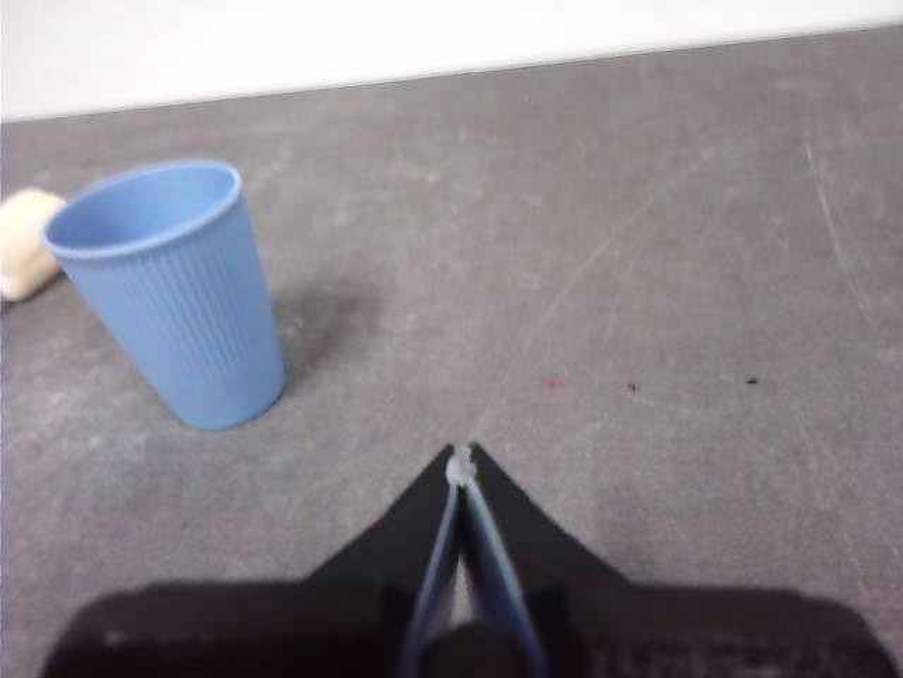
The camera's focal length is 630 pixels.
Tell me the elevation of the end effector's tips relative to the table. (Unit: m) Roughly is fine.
The drop is 0.11 metres.
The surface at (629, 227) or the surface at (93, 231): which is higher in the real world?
The surface at (93, 231) is higher.
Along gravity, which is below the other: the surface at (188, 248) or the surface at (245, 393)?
It's the surface at (245, 393).
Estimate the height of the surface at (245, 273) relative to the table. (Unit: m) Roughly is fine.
Its height is 0.07 metres.
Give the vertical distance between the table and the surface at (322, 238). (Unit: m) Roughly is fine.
Its height is 0.00 metres.
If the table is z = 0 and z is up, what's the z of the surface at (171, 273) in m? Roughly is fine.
It's 0.09 metres up.
